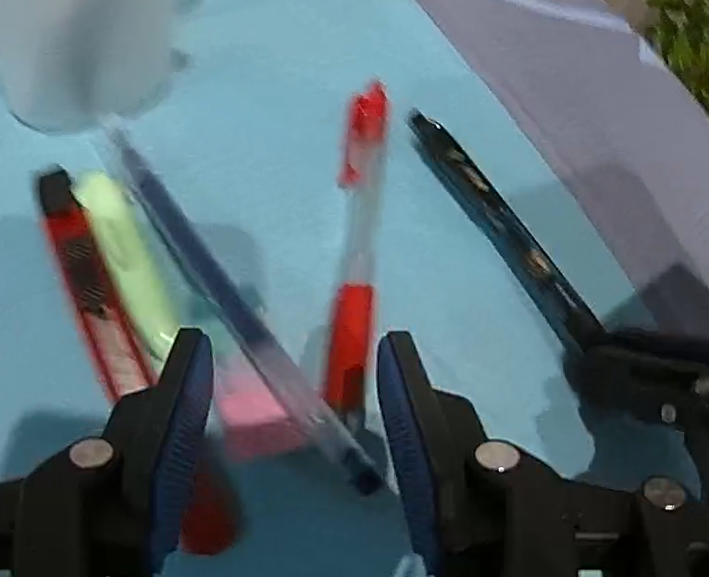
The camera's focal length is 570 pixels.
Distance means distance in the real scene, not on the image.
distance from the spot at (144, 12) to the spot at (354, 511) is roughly 6.2 inches
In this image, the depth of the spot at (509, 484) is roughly 3.0 inches.
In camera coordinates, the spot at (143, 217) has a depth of 6.6 inches.
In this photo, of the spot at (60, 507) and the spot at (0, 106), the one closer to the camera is the spot at (60, 507).
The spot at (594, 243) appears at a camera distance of 8.2 inches.
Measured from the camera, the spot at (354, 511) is 5.7 inches away.
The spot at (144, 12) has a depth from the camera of 5.8 inches.
